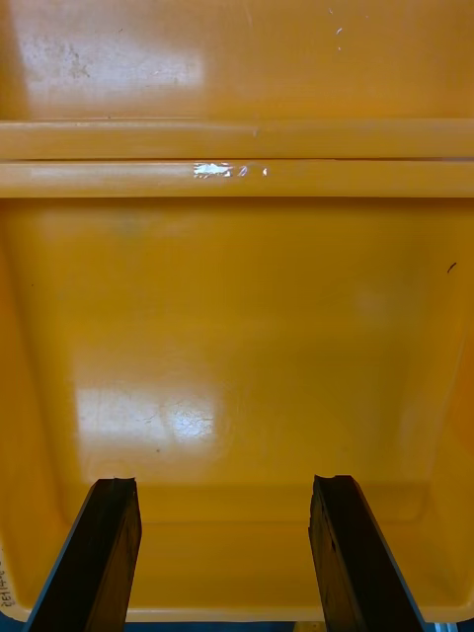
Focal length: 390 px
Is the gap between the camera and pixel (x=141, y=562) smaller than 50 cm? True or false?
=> True
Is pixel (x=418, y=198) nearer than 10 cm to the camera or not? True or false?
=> False
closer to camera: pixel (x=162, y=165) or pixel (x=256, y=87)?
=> pixel (x=162, y=165)
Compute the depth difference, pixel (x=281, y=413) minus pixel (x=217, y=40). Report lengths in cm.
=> 8.2
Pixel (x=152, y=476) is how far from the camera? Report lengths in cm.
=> 30.3
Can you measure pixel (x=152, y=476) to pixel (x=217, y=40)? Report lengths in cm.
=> 29.6
